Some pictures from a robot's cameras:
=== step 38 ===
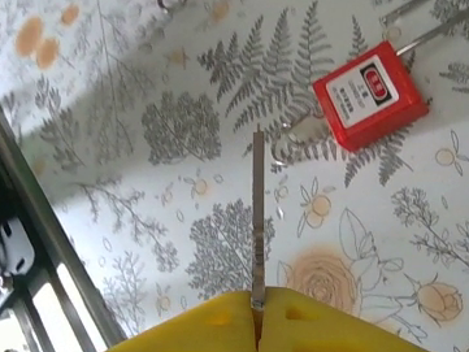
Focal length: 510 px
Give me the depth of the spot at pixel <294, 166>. 28.2 centimetres
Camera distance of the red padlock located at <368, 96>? 24.3 centimetres
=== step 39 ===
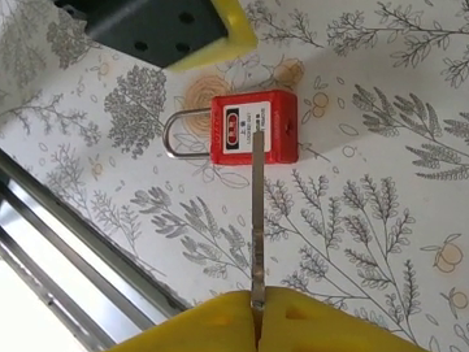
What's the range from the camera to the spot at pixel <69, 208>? 37.8 centimetres
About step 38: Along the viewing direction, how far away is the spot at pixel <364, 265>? 25.0 centimetres
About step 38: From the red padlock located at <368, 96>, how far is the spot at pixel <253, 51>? 9.7 centimetres
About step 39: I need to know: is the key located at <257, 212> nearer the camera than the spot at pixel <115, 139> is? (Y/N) Y
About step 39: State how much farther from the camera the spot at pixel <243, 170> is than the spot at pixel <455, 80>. 6.2 centimetres
